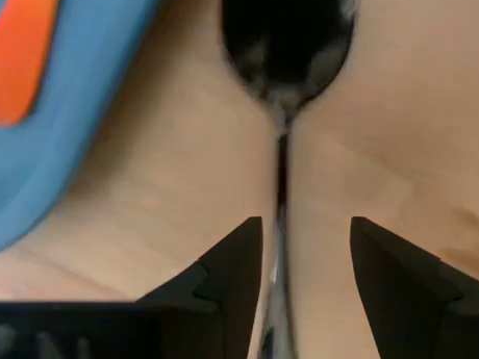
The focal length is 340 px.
Seen from the hand camera, aiming at the spoon at pixel (x=288, y=21) calls for a shift up.
